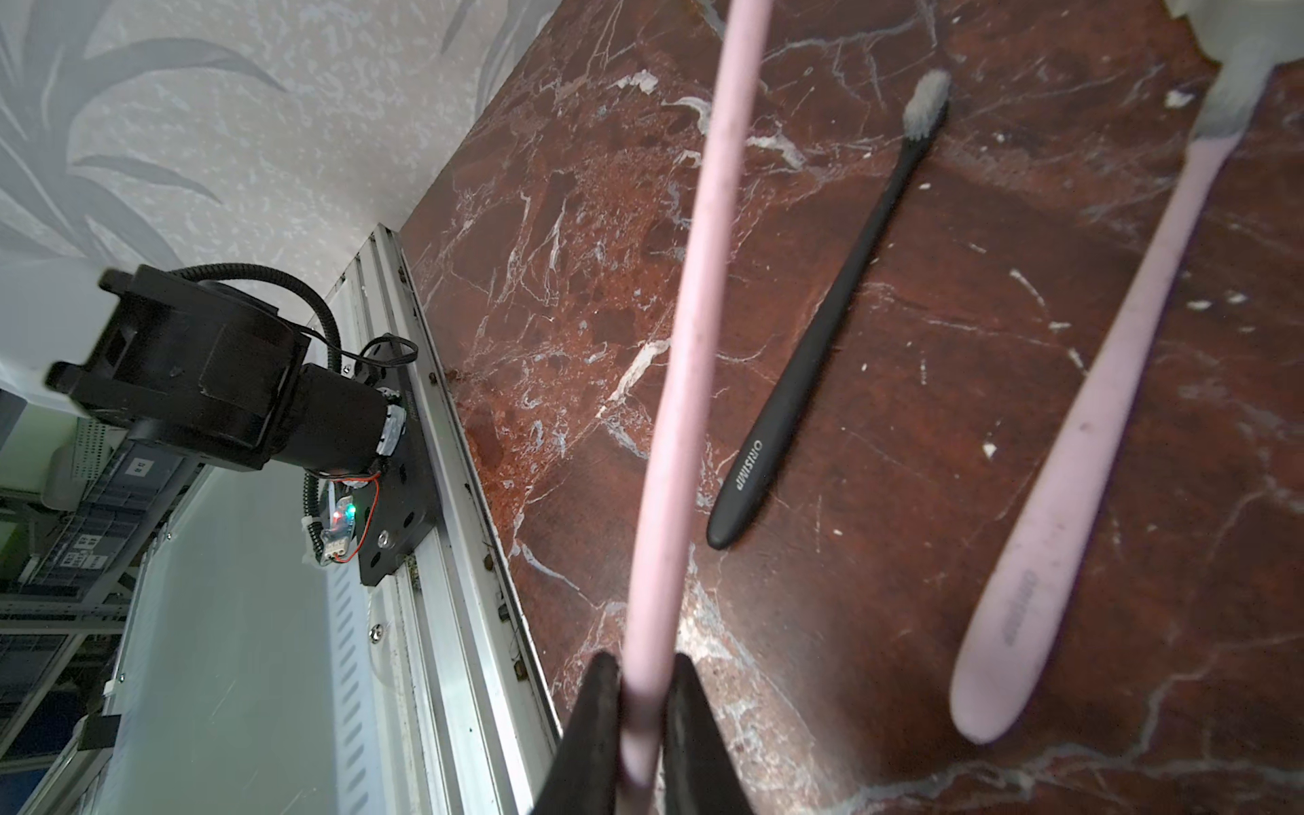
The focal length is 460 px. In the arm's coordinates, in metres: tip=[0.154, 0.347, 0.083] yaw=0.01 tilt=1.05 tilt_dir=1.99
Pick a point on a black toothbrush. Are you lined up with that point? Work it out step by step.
Black toothbrush: pixel (754, 471)
Where the gripper would land, going straight down: (769, 666)
Gap right in the picture ≈ 0.006 m, ignoring height (the point only appears left of the landing spot because of the viewpoint)
Gap up in the picture ≈ 0.059 m
Picture right, in the arm's axes = (cos(yaw), sin(yaw)) = (cos(0.01), sin(0.01)) = (1.000, 0.010)
Picture up, in the arm's axes = (-sin(yaw), cos(yaw)) = (-0.010, 1.000)
Move = gap right × picture right + gap up × picture up = 0.006 × (1.000, 0.010) + 0.059 × (-0.010, 1.000) = (0.005, 0.059) m
Goal = tip + move = (0.154, 0.347) + (0.005, 0.059) = (0.159, 0.406) m
Length of the move = √(0.005² + 0.059²) = 0.059 m
Lined up (within 0.02 m)? 0.059 ≥ 0.02, so no
